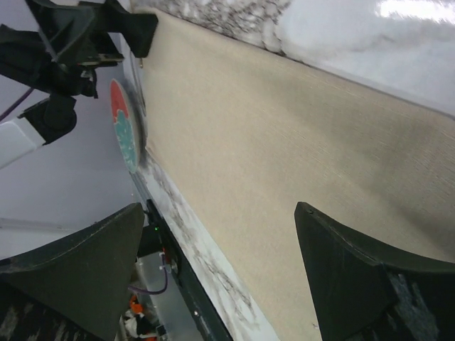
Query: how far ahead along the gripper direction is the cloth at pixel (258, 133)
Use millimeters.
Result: 96
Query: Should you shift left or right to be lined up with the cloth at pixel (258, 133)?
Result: right
